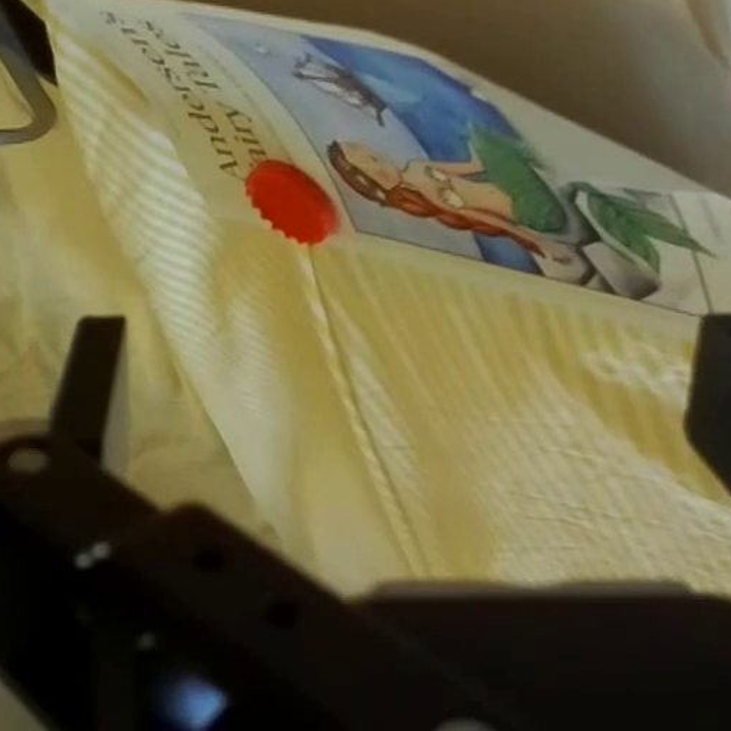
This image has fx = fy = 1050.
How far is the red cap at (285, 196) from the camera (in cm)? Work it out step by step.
Real size ~ 3.2 cm
Edges: (256, 167), (327, 238)
Size in the image = sqrt((327 - 256)**2 + (238 - 167)**2) = 100 px
Distance from the camera = focal length * real size / size in the image = 1050 * 3.2 / 100 = 33.6 cm
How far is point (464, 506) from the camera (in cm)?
46.6
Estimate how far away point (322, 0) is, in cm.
24.9
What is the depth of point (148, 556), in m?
0.092
